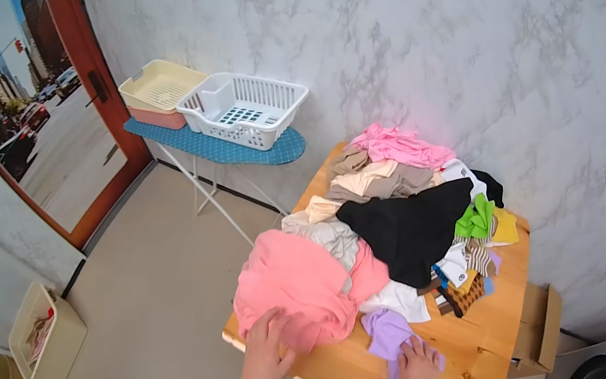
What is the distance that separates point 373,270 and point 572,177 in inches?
25.83

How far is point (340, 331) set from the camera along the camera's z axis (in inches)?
22.26

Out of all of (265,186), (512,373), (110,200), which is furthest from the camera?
(110,200)

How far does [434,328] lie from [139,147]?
220.7 centimetres

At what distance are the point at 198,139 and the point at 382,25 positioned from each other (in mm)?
712

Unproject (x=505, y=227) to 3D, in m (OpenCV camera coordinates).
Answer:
(0.638, 0.096, 0.721)

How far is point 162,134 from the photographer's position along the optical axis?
3.361 feet

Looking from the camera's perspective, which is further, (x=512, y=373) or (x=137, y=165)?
(x=137, y=165)

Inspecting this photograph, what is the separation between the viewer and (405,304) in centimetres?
62.0

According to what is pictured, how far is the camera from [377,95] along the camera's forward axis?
79.0 centimetres

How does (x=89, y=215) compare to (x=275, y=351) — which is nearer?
(x=275, y=351)

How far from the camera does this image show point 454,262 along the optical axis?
0.62 meters

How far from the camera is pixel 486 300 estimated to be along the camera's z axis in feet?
1.94

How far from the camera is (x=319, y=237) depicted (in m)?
0.61

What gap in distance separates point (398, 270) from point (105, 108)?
1.84 metres

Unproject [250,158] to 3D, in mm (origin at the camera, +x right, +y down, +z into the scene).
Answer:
(-172, -104, 908)

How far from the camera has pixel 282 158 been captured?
88.2 cm

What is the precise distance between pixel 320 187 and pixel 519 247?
664 mm

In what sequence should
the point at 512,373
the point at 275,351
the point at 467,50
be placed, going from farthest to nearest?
the point at 512,373 → the point at 467,50 → the point at 275,351

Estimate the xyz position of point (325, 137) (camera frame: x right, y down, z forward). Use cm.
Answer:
(8.1, -19.1, 102.1)

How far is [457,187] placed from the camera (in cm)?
68.6

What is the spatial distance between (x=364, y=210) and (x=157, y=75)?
3.621ft
